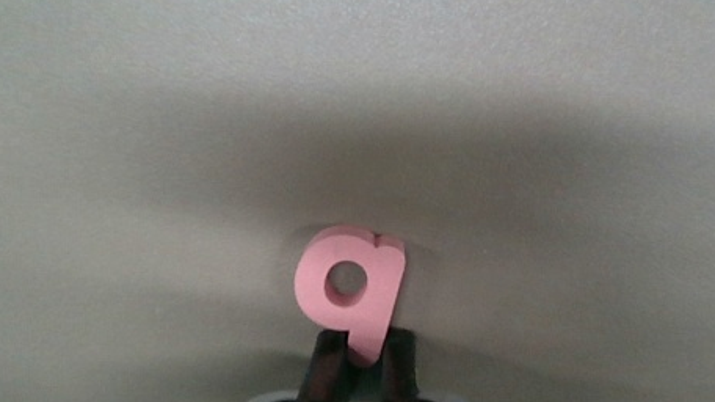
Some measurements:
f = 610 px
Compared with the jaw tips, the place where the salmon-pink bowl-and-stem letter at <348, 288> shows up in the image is higher.
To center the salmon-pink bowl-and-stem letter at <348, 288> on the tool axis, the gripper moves 0.003m left and 0.025m up.
